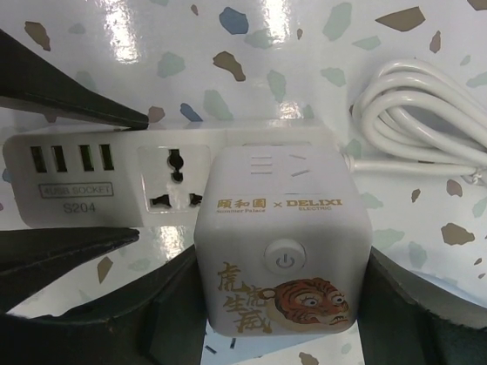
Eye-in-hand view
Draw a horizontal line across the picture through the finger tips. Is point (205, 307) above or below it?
Below.
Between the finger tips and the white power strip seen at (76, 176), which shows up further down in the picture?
The finger tips.
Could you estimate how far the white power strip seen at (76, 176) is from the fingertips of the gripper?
Approximately 10.3 cm.
